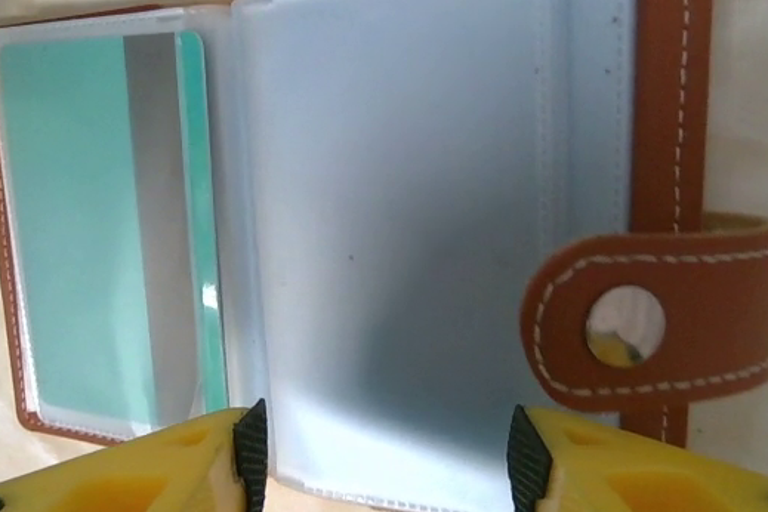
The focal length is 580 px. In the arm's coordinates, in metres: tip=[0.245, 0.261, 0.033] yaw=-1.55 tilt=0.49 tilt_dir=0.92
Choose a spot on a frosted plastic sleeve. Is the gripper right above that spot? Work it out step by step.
Frosted plastic sleeve: at (398, 225)
Going straight down, the gripper lands at: (416, 399)
Offset right in the picture ≈ -0.003 m
Offset up in the picture ≈ 0.032 m
Picture right, in the arm's axes = (cos(yaw), sin(yaw)) = (cos(-1.55), sin(-1.55)) = (0.021, -1.000)
Picture up, in the arm's axes = (-sin(yaw), cos(yaw)) = (1.000, 0.021)
Move = offset right · picture right + offset up · picture up = -0.003 · (0.021, -1.000) + 0.032 · (1.000, 0.021) = (0.032, 0.004) m
Target = tip + move = (0.245, 0.261) + (0.032, 0.004) = (0.277, 0.265) m
Distance to move = √(0.032² + 0.004²) = 0.032 m
Lined up (within 0.02 m)? 0.032 ≥ 0.02, so no
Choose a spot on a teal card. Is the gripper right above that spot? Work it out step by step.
Teal card: at (80, 225)
Going straight down, the gripper lands at: (416, 399)
Offset right in the picture ≈ -0.079 m
Offset up in the picture ≈ 0.028 m
Picture right, in the arm's axes = (cos(yaw), sin(yaw)) = (cos(-1.55), sin(-1.55)) = (0.021, -1.000)
Picture up, in the arm's axes = (-sin(yaw), cos(yaw)) = (1.000, 0.021)
Move = offset right · picture right + offset up · picture up = -0.079 · (0.021, -1.000) + 0.028 · (1.000, 0.021) = (0.026, 0.080) m
Target = tip + move = (0.245, 0.261) + (0.026, 0.080) = (0.271, 0.341) m
Distance to move = √(0.026² + 0.080²) = 0.084 m
Lined up (within 0.02 m)? 0.084 ≥ 0.02, so no
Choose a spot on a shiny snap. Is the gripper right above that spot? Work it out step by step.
Shiny snap: at (625, 326)
Going straight down, the gripper lands at: (416, 399)
Offset right in the picture ≈ 0.034 m
Offset up in the picture ≈ 0.021 m
Picture right, in the arm's axes = (cos(yaw), sin(yaw)) = (cos(-1.55), sin(-1.55)) = (0.021, -1.000)
Picture up, in the arm's axes = (-sin(yaw), cos(yaw)) = (1.000, 0.021)
Move = offset right · picture right + offset up · picture up = 0.034 · (0.021, -1.000) + 0.021 · (1.000, 0.021) = (0.022, -0.034) m
Target = tip + move = (0.245, 0.261) + (0.022, -0.034) = (0.267, 0.227) m
Distance to move = √(0.022² + (-0.034)²) = 0.040 m
Lined up (within 0.02 m)? 0.040 ≥ 0.02, so no
